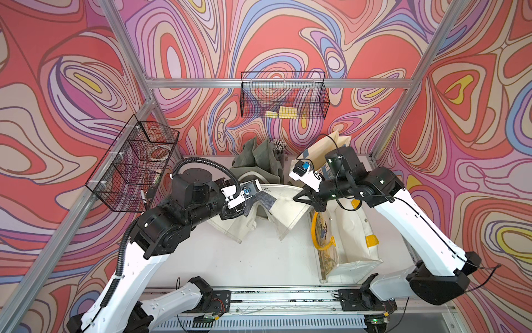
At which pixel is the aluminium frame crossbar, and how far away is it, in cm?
(244, 84), 89.6 cm
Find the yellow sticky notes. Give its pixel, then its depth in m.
(286, 112), 0.937 m
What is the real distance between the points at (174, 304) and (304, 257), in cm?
51.5
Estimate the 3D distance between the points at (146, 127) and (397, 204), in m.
1.030
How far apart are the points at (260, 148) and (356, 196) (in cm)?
51.5
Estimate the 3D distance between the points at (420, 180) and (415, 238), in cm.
61.2
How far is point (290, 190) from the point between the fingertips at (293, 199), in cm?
3.4
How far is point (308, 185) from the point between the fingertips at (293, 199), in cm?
10.6
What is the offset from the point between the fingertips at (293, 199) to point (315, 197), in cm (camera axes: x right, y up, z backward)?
4.6, 1.7, 9.6
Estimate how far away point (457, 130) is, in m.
0.716
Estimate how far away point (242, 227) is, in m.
0.793
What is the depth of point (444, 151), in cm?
77.0
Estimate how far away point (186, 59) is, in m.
0.857
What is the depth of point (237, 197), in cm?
45.1
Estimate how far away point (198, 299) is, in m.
0.622
